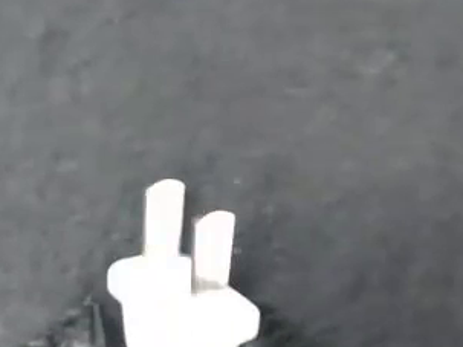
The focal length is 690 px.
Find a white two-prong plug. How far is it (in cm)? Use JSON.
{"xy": [188, 321], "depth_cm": 10.7}
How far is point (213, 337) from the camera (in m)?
0.108
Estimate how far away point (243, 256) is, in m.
0.113
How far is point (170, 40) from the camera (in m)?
0.100
